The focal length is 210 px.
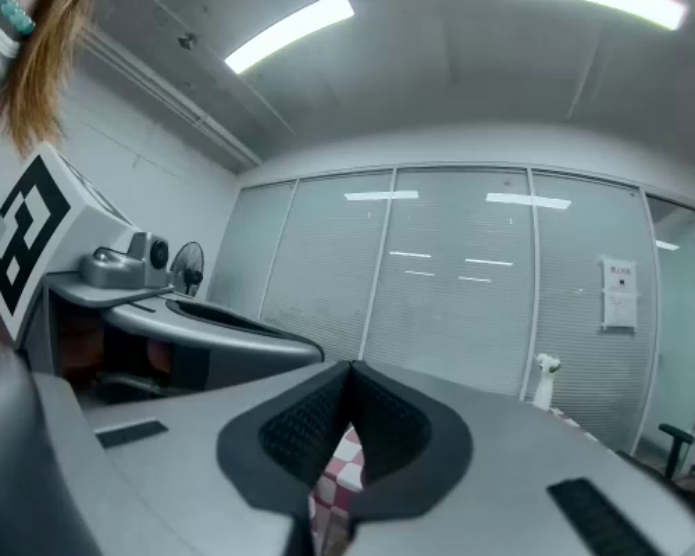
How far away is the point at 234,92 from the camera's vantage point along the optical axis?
5.965 feet

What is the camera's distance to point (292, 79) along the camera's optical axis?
1.83m

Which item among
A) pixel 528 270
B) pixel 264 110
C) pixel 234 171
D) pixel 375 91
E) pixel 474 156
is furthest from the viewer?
pixel 234 171

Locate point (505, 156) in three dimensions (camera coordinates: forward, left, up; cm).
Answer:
(122.3, -122.1, 92.7)

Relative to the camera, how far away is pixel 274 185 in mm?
2295

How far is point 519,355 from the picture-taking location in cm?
102.3

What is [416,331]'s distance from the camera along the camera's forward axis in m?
1.33

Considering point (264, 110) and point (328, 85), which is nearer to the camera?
point (328, 85)

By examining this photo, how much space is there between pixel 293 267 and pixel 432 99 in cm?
217.2

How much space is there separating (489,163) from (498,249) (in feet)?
2.26

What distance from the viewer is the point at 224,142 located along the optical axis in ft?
6.91

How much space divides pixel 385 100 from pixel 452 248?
1.82 metres

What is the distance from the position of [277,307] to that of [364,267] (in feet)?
2.98

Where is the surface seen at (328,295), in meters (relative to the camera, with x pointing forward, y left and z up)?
(1.671, 0.150, -0.139)

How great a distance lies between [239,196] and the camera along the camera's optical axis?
8.531 feet

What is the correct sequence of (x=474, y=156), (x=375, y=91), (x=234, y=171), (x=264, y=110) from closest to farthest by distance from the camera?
(x=474, y=156), (x=375, y=91), (x=264, y=110), (x=234, y=171)

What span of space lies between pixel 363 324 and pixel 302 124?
2582mm

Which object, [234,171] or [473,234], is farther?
[234,171]

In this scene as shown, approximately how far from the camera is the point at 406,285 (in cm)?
142.3

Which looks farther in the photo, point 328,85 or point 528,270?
point 328,85

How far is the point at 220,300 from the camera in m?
2.30

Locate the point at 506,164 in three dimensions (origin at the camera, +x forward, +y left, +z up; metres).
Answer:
(1.198, -1.192, 0.834)

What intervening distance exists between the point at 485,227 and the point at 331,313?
4.241 feet
